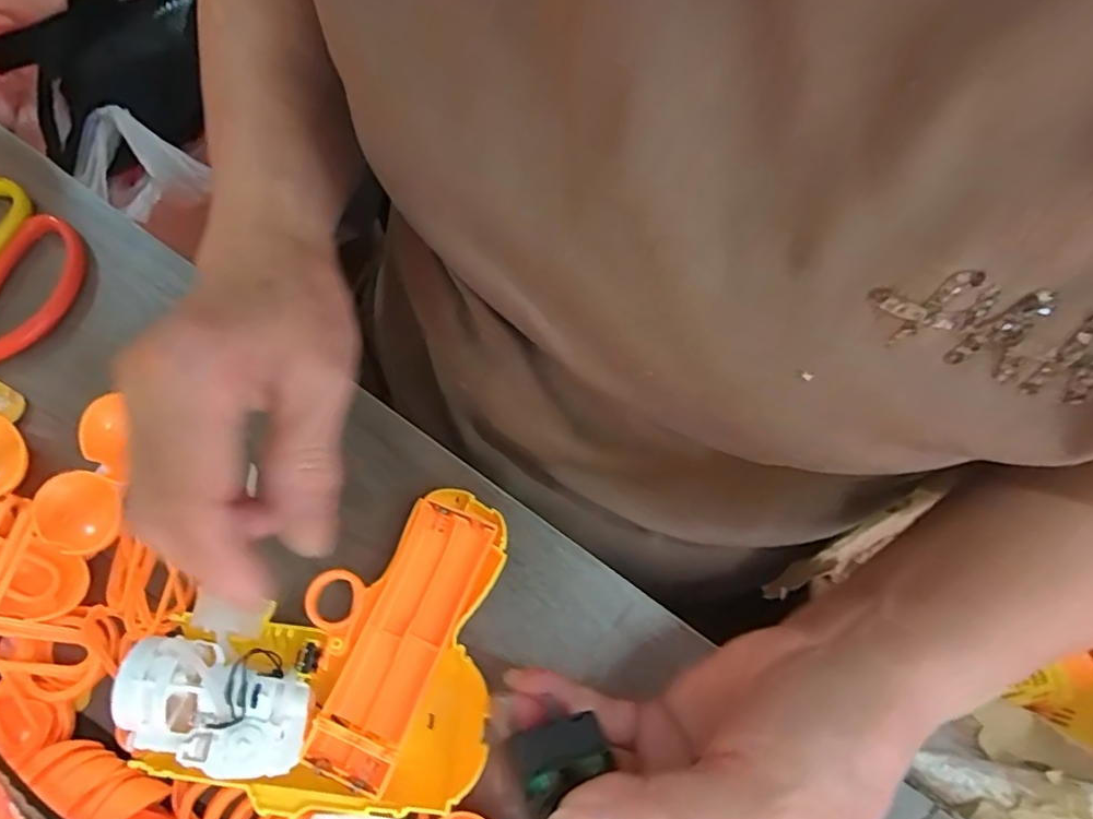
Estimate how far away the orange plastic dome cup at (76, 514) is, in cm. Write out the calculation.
Opposite edges: (29, 512), (122, 512)
Physical size ~ 4.1 cm
Size in pixels = 122 - 29 = 93 px
Focal length ~ 610 px
Depth = focal length * physical size / size in pixels = 610 * 4.1 / 93 = 26.9 cm
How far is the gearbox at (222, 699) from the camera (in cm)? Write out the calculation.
Opposite edges: (113, 678), (304, 743)
Physical size ~ 7.7 cm
Size in pixels = sqrt((304 - 113)**2 + (743 - 678)**2) = 202 px
Depth = focal length * physical size / size in pixels = 610 * 7.7 / 202 = 23.3 cm
